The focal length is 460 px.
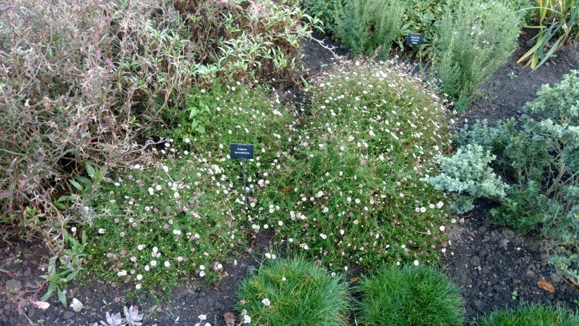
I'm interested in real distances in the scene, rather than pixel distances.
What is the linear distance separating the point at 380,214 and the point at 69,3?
108 inches

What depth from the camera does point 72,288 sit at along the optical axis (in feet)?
9.52

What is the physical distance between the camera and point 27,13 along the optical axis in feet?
9.81

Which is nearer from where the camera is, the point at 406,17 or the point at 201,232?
the point at 201,232

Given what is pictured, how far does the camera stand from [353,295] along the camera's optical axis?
3.23m

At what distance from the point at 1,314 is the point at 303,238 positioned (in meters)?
1.92

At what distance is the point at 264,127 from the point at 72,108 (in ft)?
4.87

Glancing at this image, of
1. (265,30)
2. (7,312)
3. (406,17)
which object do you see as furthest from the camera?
(406,17)

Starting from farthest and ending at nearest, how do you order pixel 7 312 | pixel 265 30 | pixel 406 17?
pixel 406 17
pixel 265 30
pixel 7 312

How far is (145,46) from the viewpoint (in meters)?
3.36

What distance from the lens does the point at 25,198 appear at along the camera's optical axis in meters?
2.94

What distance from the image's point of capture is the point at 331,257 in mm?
3268

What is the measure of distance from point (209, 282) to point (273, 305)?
1.64 feet

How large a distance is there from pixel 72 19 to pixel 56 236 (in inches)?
54.5

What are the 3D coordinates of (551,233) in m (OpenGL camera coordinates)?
(1.84, -0.49, -3.26)

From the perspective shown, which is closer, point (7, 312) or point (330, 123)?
point (7, 312)

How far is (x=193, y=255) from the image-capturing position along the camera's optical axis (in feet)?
9.91

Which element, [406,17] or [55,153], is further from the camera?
[406,17]

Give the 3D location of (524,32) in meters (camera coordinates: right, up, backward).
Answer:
(2.94, 1.63, -5.82)

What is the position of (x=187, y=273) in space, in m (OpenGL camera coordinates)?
(-0.68, -0.73, -3.08)

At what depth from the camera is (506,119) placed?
4645 mm

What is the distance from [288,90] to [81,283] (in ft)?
8.55

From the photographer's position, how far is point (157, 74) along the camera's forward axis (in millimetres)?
3615
